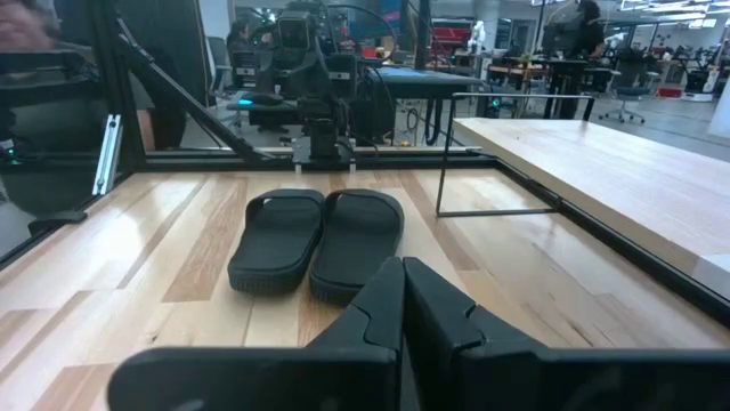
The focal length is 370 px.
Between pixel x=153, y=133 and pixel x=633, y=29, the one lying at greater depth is pixel x=633, y=29.
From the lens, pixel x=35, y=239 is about 47.0cm away.
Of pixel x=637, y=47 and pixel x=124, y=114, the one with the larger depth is pixel x=637, y=47.
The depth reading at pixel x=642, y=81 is 398.2cm.
